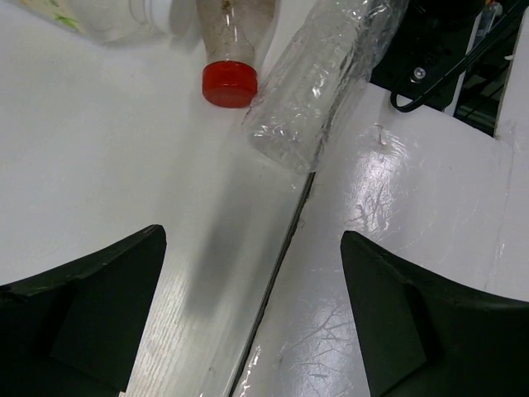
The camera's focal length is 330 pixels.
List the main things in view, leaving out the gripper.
bottles, clear crinkled plastic item, black cable, white surface

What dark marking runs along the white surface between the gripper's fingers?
a dark line or seam

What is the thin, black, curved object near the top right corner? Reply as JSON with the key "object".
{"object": "cable"}

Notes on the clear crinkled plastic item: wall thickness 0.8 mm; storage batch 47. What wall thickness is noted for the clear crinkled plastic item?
Its noted wall thickness is 0.8 mm.

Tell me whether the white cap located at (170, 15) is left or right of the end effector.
left

